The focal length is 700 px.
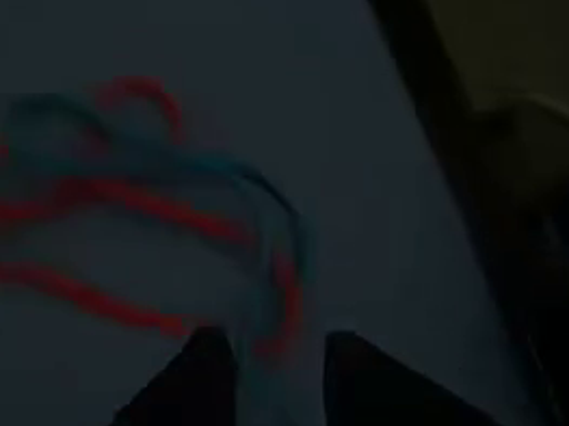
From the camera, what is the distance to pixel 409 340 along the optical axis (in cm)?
19.5

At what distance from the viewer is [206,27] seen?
20.9 cm

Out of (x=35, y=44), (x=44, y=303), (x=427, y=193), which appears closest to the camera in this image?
(x=44, y=303)

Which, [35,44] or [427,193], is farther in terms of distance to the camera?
[427,193]

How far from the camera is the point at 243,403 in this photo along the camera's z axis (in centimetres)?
17.5

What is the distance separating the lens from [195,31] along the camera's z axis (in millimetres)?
208

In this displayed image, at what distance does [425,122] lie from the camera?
221 millimetres

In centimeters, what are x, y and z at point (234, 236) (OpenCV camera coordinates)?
(-1.4, 0.7, 18.9)

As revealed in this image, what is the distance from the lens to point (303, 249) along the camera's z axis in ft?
0.638

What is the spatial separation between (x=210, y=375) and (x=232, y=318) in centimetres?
9.5

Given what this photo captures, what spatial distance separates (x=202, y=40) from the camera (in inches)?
8.17

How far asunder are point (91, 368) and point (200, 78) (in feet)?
0.288

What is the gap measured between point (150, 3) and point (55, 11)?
28 millimetres

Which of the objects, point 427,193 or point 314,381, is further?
point 427,193

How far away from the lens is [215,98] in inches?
7.96

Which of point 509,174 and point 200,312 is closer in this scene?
point 200,312

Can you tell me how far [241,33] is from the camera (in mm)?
212

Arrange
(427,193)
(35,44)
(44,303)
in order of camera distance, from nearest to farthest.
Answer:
(44,303) < (35,44) < (427,193)

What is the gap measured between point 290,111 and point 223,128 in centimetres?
2.2

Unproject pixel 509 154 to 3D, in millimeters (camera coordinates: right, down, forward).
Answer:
(69, -18, 225)

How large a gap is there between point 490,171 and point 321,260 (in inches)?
2.50

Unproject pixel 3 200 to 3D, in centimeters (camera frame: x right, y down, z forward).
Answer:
(-7.2, -0.3, 17.4)

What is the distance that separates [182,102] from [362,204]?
0.193 feet
